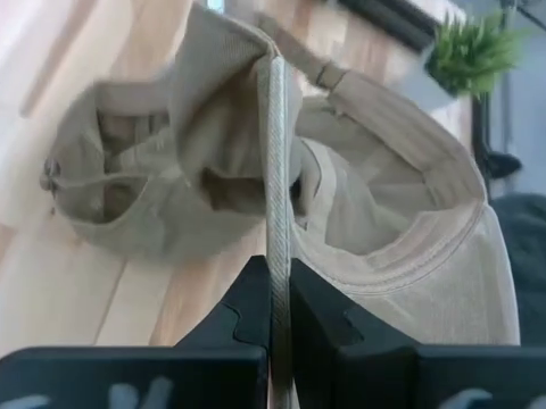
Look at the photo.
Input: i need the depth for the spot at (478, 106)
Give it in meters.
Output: The camera is 0.656 meters from the spot at (478, 106).
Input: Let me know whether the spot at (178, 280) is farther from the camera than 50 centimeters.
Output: no
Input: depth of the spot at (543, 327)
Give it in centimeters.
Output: I'd estimate 31.8 centimeters.
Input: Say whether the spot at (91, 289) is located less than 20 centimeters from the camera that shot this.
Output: no
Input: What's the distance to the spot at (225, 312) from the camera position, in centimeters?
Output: It's about 6.9 centimeters away.
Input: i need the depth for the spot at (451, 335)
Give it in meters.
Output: Roughly 0.165 meters from the viewpoint.
